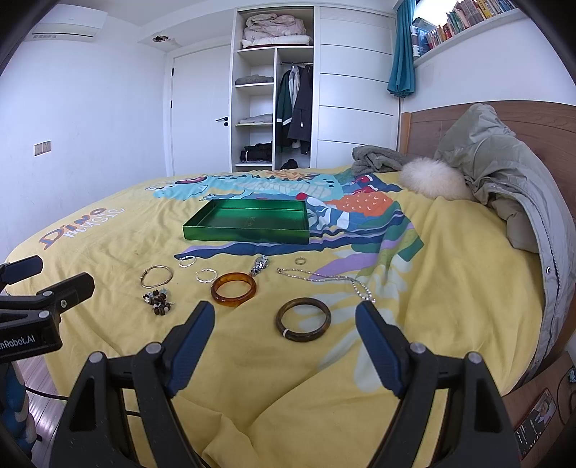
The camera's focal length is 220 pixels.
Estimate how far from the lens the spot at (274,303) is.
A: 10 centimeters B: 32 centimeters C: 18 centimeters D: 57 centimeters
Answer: B
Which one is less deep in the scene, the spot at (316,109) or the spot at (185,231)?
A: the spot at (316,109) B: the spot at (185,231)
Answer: B
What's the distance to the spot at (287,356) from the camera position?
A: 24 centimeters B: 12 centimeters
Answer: A
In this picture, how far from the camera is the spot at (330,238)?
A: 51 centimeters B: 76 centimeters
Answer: A
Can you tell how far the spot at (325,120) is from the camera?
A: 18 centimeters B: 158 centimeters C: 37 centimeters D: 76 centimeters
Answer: B
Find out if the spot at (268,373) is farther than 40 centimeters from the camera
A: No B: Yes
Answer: A
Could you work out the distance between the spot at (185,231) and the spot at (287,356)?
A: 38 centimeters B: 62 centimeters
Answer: A
